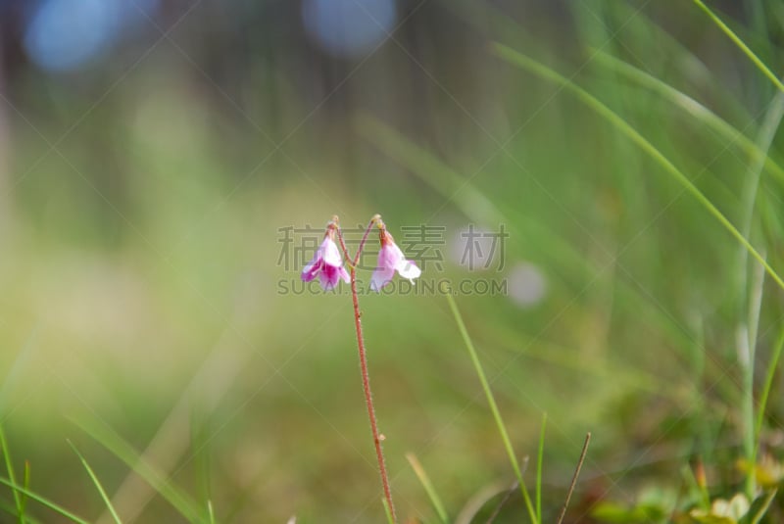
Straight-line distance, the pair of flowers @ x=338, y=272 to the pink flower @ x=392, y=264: 0.011 m.
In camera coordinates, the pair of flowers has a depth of 0.151 m.
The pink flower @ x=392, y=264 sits 0.146 m from the camera.
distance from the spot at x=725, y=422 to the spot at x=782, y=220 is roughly 0.041 m
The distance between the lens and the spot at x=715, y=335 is 0.194 m.
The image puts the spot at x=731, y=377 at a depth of 0.173 m.
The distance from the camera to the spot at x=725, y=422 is 0.170 m.
